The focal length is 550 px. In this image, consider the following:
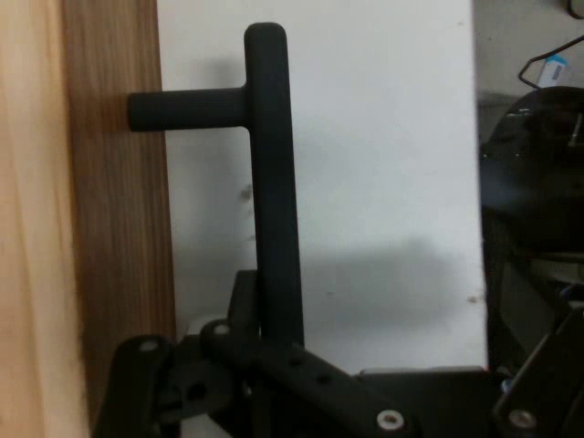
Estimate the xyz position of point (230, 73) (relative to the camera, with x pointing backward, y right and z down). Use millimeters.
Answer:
(-258, -29, -68)

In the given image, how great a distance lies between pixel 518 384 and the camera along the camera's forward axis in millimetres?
105

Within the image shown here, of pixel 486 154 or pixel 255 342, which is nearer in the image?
pixel 255 342

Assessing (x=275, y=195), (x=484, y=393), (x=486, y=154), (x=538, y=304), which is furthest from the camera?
(x=486, y=154)

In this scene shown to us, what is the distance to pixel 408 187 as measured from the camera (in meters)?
0.26

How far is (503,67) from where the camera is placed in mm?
784

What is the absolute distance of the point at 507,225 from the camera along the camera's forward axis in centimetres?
65.3

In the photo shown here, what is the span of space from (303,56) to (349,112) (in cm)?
3.4

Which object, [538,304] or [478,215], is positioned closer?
[538,304]

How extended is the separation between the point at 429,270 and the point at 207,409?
15.8cm

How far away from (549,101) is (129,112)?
58.2cm

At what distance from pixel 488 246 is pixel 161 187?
1.568ft

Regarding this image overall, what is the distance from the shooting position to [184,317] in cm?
25.9

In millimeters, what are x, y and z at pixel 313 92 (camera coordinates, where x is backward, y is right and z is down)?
(-257, 10, -59)

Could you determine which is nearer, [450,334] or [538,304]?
[538,304]

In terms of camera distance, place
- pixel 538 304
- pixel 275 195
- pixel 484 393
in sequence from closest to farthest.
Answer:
pixel 484 393
pixel 538 304
pixel 275 195

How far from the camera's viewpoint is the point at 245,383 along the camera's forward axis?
4.95 inches

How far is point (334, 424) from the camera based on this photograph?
9.8 cm

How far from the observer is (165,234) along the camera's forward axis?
0.820 feet

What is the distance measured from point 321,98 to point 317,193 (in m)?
0.04

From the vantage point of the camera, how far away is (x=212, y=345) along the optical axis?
0.13m

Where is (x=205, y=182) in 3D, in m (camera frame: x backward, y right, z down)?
(-0.259, -0.041, -0.017)

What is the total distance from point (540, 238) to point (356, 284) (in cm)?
46.8
